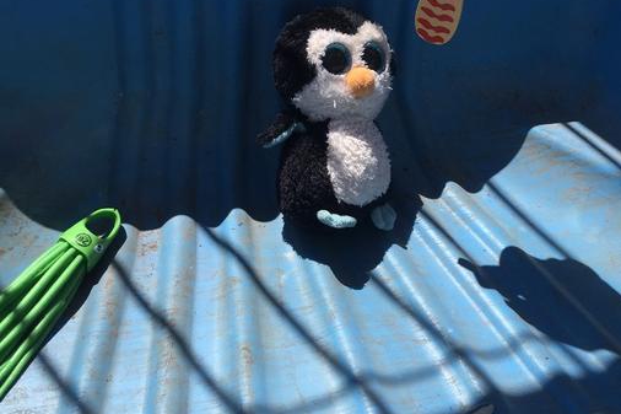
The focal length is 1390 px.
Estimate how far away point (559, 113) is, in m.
1.056
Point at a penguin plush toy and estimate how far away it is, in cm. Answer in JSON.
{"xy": [331, 121], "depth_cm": 91.3}
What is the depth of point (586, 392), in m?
0.873
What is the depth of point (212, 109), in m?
0.957
